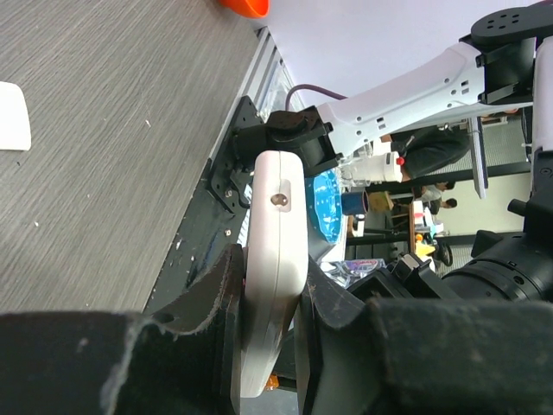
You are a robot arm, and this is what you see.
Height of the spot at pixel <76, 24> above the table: 0 millimeters
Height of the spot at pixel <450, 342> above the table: 278 millimeters
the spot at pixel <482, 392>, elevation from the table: 280 millimeters
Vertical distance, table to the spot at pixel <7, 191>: 0 millimeters
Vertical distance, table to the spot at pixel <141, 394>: 248 millimeters
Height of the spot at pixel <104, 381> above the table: 248 millimeters
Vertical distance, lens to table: 280 millimeters
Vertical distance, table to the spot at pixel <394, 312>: 273 millimeters
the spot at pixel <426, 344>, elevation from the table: 276 millimeters
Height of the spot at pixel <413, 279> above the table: 256 millimeters
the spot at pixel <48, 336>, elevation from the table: 241 millimeters
